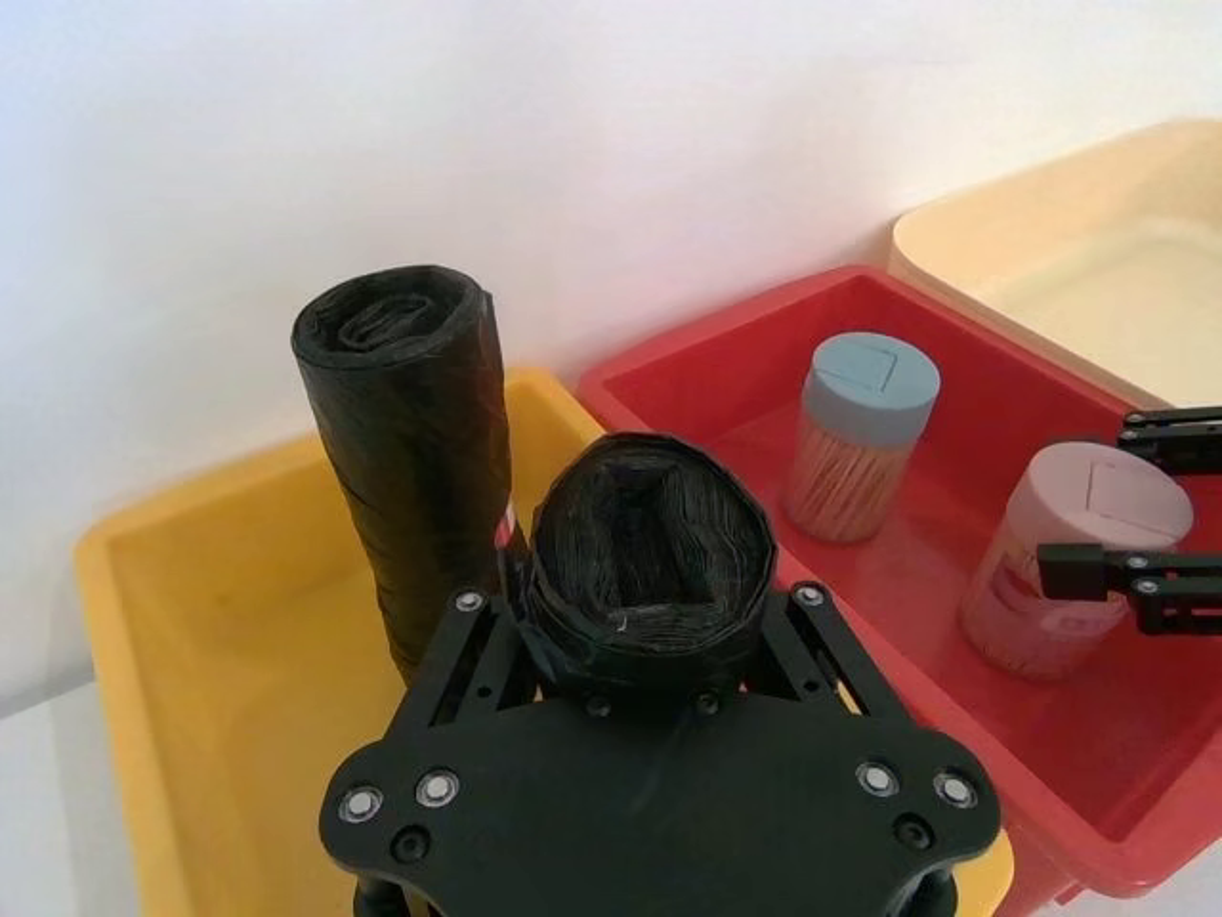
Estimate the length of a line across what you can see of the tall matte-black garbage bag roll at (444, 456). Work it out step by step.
Physical size ≈ 4.5 cm
Opposite edges: (343, 489), (507, 437)
Size in pixels = √((507 - 343)² + (489 - 437)²) = 172 px
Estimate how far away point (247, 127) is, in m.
0.21
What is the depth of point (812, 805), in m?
0.11
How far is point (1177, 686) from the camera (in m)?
0.28
